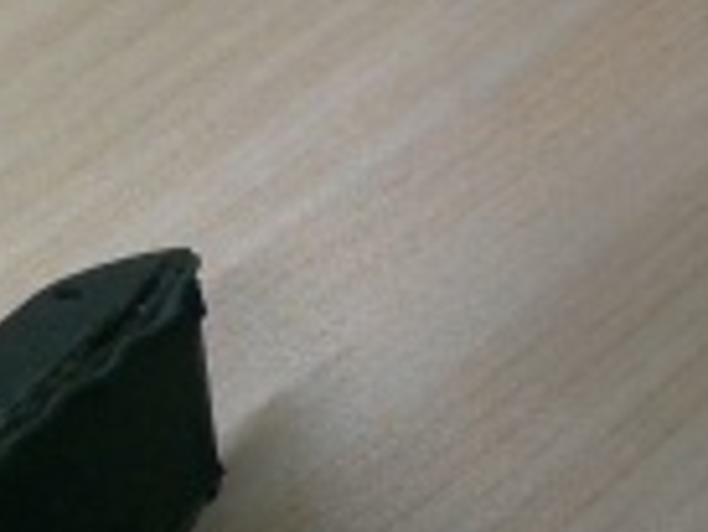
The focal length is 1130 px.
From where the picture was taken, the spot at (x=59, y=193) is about 5 in away.
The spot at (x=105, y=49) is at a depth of 5 in.
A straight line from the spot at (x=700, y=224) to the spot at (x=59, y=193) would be 3 in long.
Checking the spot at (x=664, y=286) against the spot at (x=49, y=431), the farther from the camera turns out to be the spot at (x=664, y=286).
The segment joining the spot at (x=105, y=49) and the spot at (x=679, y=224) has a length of 3 in.
